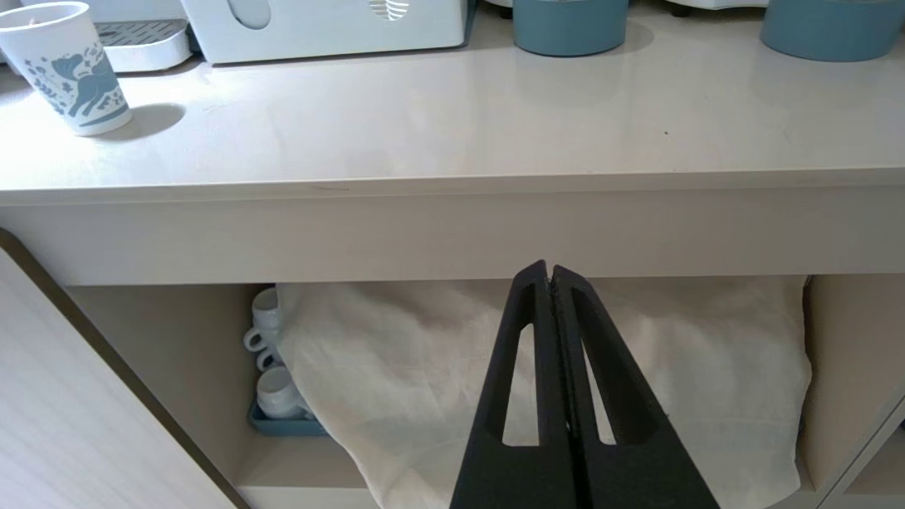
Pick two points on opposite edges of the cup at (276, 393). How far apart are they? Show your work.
True size: about 7.7 cm
Opposite edges: (264, 372), (291, 418)
Size in pixels = sqrt((291 - 264)^2 + (418 - 372)^2) = 53 px
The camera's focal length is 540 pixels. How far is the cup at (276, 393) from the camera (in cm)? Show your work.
Distance from the camera = focal length * true size / size in pixels = 540 * 7.7 / 53 = 78.5 cm
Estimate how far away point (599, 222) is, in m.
0.41
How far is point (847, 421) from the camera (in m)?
0.64
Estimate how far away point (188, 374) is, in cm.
67.1
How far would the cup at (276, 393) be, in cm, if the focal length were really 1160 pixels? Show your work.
Distance from the camera = focal length * true size / size in pixels = 1160 * 7.7 / 53 = 168.5 cm
